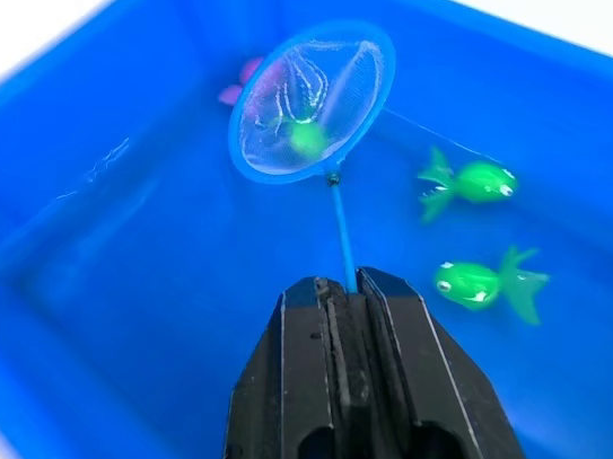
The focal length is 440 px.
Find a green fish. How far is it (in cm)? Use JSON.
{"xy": [469, 284], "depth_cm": 16.6}
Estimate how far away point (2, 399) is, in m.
0.120
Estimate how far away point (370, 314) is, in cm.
7.6
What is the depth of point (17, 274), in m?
0.202
